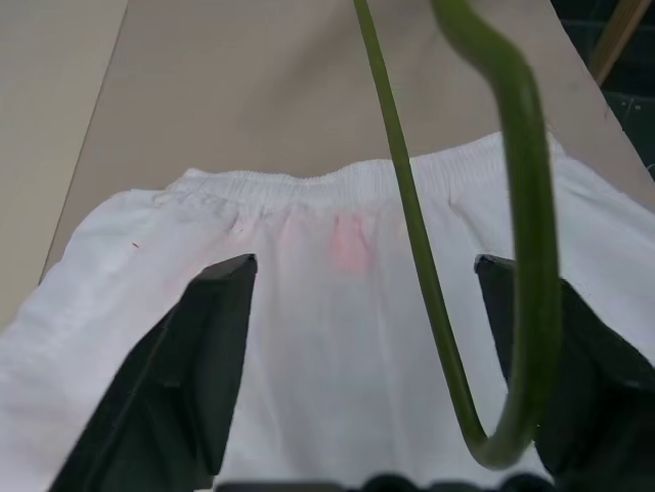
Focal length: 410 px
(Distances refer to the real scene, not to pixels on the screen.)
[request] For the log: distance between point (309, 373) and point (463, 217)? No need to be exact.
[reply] Close to 12cm.
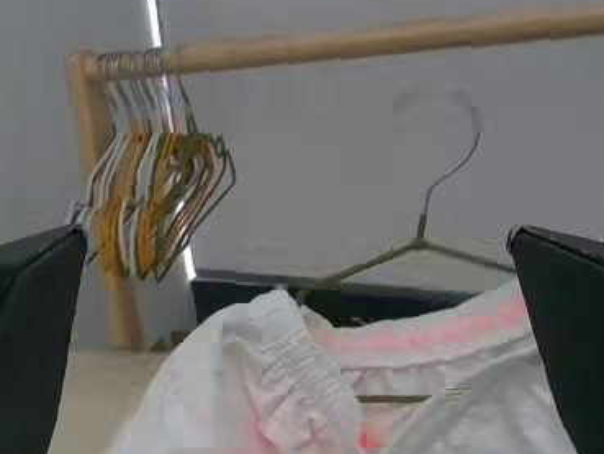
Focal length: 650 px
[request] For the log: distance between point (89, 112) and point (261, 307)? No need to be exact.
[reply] Close to 38cm.
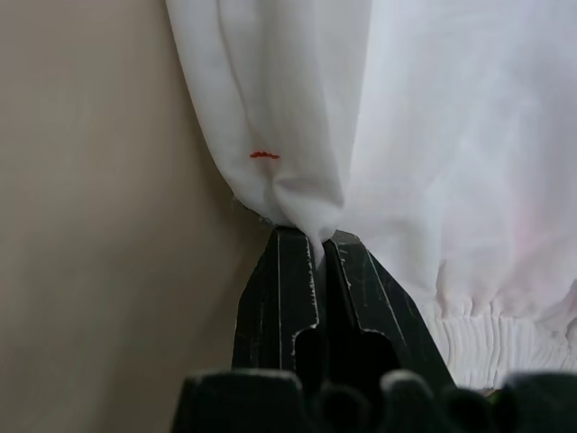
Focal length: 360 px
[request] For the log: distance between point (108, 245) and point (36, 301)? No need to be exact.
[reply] Close to 2cm.
